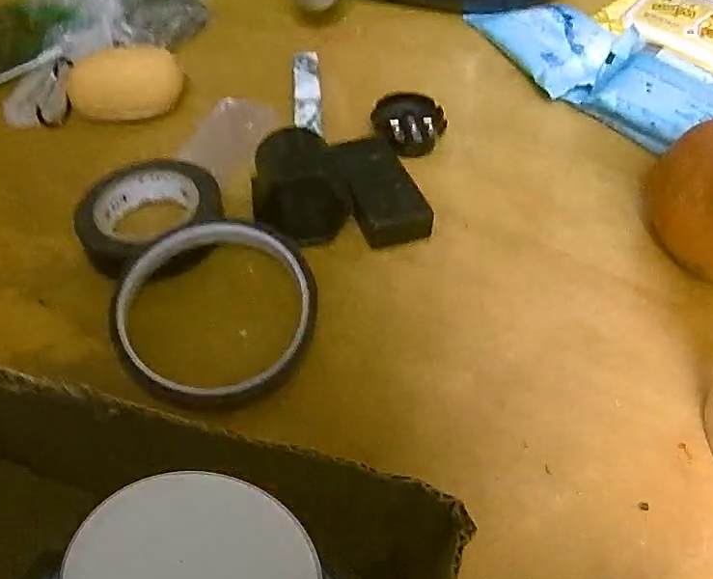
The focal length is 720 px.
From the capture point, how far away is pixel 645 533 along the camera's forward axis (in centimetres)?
24.6

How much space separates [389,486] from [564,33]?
1.216 ft

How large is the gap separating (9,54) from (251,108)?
0.634 ft

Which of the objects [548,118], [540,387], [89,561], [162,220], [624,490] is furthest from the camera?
[548,118]

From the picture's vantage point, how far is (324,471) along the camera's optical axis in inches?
7.23

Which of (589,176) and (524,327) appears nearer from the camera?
(524,327)

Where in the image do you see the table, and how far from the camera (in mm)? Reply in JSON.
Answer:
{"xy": [538, 402], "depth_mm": 284}

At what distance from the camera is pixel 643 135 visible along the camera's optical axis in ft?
1.293

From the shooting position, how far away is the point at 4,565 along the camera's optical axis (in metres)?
0.225

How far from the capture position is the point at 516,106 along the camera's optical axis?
0.422m

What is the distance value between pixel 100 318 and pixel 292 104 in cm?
18.2

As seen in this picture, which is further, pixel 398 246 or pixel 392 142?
pixel 392 142

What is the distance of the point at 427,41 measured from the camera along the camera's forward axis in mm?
475

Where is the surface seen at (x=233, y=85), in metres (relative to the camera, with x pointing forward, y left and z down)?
(0.439, 0.073, -0.129)

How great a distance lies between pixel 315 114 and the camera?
1.309 ft

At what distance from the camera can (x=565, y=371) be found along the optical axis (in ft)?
0.965

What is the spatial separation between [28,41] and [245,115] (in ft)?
0.615

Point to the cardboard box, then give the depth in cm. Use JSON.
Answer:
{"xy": [162, 441], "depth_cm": 19.9}

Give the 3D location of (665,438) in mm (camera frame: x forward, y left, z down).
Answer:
(273, -129, 55)
